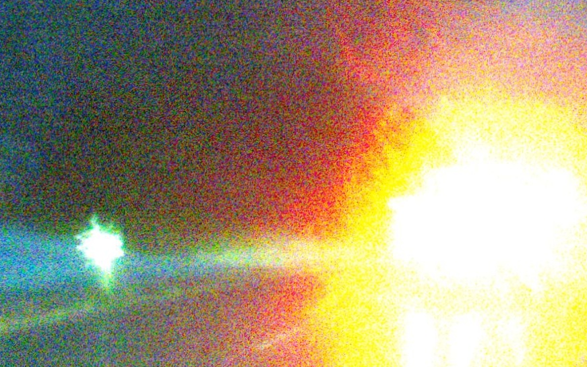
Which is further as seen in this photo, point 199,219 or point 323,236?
point 323,236

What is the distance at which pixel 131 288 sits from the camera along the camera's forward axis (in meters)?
34.6

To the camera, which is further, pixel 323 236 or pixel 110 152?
pixel 323 236

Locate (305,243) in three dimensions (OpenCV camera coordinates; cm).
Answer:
(33, 159, 6219)

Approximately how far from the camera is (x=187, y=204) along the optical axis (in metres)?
52.9

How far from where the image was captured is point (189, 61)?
174ft

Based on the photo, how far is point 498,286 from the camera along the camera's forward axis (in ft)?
110

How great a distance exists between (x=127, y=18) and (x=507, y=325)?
20640mm

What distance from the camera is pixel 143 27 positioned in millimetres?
51922

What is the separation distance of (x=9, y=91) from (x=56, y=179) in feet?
21.7

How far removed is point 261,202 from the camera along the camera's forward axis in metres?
59.7

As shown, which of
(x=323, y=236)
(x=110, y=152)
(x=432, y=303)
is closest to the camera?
(x=432, y=303)

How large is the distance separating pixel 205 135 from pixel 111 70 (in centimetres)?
259

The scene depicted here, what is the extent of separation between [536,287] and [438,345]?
166 cm

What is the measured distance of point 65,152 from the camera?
51980 millimetres

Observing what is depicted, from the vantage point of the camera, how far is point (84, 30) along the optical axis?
51788 millimetres

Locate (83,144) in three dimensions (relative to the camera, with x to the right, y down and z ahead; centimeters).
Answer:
(-471, -87, 5202)

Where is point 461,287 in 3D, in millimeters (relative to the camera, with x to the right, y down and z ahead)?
(2446, 1499, 33477)

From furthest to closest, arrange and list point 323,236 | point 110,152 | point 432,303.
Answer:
point 323,236 > point 110,152 > point 432,303

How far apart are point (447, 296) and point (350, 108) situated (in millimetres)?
33624

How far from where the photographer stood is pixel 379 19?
60910 millimetres

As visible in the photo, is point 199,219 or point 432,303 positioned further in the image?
point 199,219

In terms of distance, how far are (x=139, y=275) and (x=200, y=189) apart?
17875 millimetres
